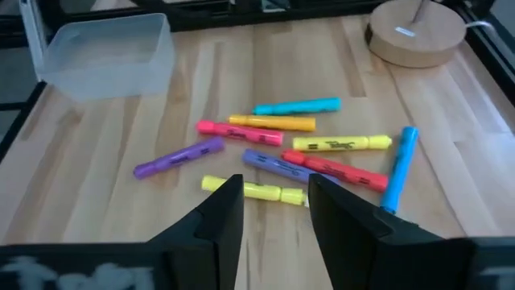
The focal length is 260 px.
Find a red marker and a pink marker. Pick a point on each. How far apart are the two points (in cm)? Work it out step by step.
Red marker: at (351, 174), depth ≈ 30.2 cm
Pink marker: at (269, 137), depth ≈ 34.1 cm
Offset in the image plane ≈ 10.2 cm
Depth offset = 34.1 - 30.2 = 3.9 cm
Straight-line distance = sqrt(offset in the image plane^2 + depth offset^2) = sqrt(10.2^2 + 3.9^2) = 10.9 cm
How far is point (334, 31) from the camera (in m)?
0.466
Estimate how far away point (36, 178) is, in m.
0.358
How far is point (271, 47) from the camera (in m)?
0.458
